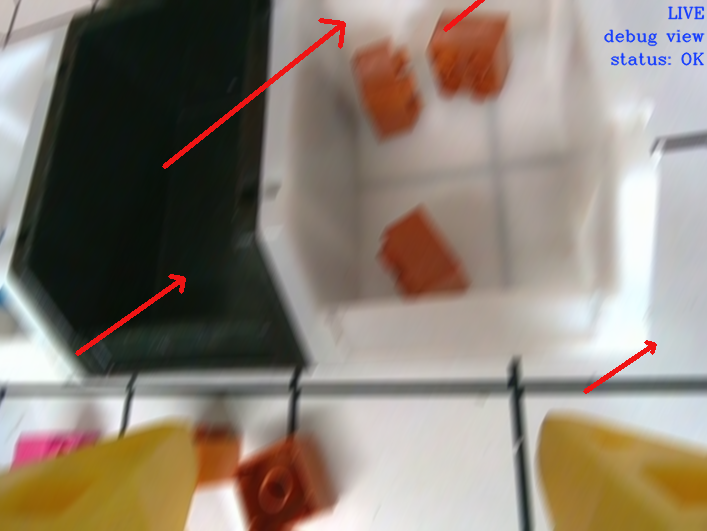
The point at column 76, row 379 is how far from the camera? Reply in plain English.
The point at column 76, row 379 appears at a camera distance of 9.3 in.
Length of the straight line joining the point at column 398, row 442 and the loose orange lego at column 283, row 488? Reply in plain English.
The distance from the point at column 398, row 442 to the loose orange lego at column 283, row 488 is 2.0 in.
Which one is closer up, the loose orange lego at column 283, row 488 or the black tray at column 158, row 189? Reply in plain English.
Weighing the loose orange lego at column 283, row 488 against the black tray at column 158, row 189 for camera distance, the nearer is the loose orange lego.
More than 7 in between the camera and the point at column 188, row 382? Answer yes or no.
yes
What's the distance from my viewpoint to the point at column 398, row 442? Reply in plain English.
The estimated depth of the point at column 398, row 442 from the camera is 8.1 in.
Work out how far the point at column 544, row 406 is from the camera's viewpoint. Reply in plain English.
In camera coordinates, the point at column 544, row 406 has a depth of 7.5 in.
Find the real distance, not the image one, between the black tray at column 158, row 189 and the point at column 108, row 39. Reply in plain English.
Straight-line distance, the black tray at column 158, row 189 to the point at column 108, row 39: 3.1 in.
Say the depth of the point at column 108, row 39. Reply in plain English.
The estimated depth of the point at column 108, row 39 from the camera is 9.7 in.
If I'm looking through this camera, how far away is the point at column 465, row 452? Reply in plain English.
Along the camera's viewing axis, the point at column 465, row 452 is 7.7 in out.
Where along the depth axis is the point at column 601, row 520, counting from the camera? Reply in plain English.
The point at column 601, row 520 is at a depth of 2.8 in.
